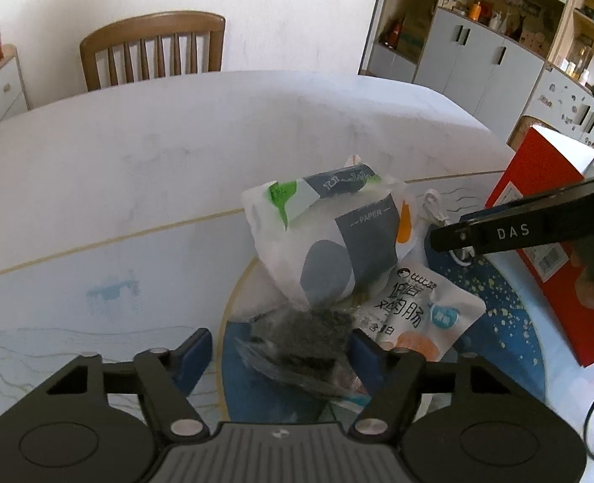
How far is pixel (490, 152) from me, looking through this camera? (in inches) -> 16.4 inches
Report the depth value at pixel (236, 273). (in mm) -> 193 millimeters
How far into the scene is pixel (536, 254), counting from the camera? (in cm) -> 24.1 centimeters
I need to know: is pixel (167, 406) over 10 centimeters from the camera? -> No
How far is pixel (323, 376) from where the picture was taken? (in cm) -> 14.6 centimeters
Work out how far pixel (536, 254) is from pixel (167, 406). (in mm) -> 322 millimeters
